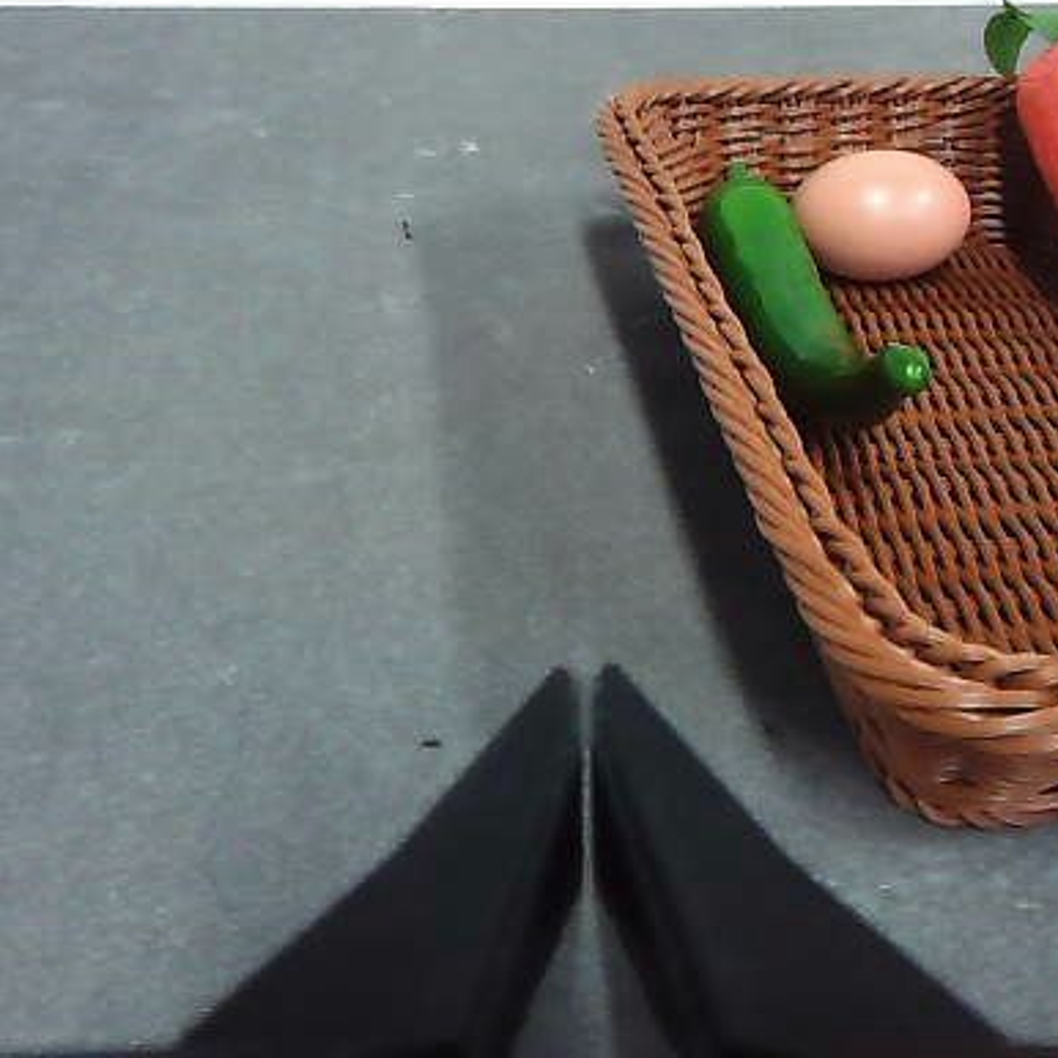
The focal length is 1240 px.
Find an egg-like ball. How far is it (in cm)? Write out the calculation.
Position in the image: (883, 209)
Opposite edges: (798, 216), (971, 216)
Size in pixels = 971 - 798 = 173 px
Actual size ≈ 5.9 cm
Distance from the camera = focal length · actual size / size in pixels = 1240 · 5.9 / 173 = 42.3 cm
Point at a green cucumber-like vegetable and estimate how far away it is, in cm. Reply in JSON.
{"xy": [793, 300], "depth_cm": 36.1}
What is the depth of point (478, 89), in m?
0.619
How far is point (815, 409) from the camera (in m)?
0.332
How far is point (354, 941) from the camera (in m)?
0.076
